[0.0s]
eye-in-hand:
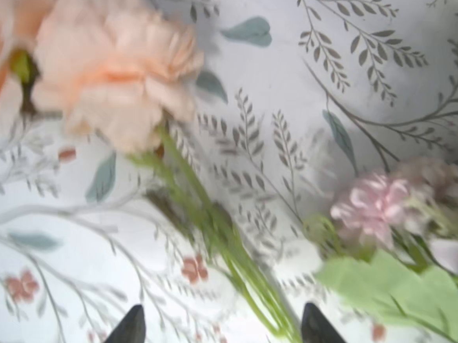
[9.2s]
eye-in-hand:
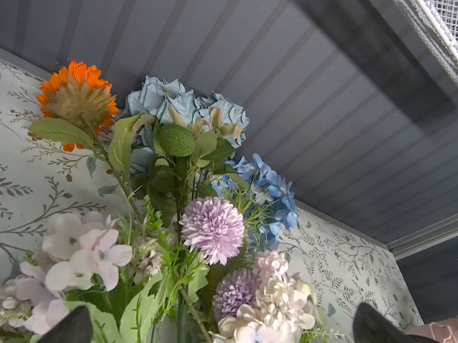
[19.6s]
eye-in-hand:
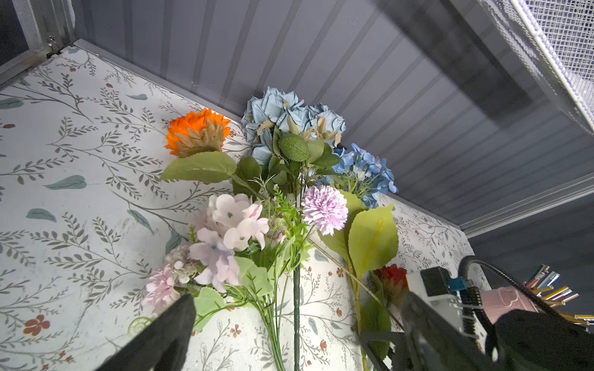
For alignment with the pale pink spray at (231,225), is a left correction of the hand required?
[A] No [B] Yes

B

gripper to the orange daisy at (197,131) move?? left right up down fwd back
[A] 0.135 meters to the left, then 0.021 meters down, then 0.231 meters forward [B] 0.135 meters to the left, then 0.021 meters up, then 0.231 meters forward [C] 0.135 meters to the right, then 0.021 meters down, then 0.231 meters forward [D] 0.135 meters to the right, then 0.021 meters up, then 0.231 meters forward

B

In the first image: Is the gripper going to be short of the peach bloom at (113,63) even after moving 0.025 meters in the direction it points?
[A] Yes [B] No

A

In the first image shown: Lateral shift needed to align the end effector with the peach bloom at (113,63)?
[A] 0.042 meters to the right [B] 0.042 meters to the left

B

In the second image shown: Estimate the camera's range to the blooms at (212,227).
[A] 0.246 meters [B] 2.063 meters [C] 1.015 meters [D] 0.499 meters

A

